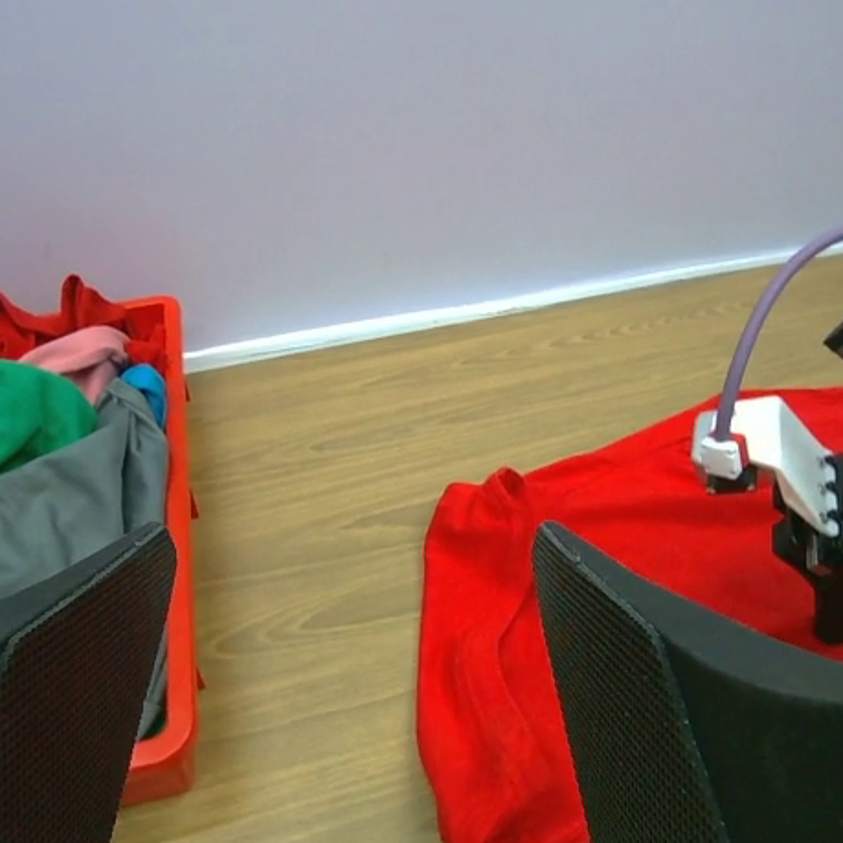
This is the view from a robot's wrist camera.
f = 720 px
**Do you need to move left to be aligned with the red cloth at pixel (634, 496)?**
No

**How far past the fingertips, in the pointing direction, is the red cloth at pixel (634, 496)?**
About 23.9 centimetres, forward only.

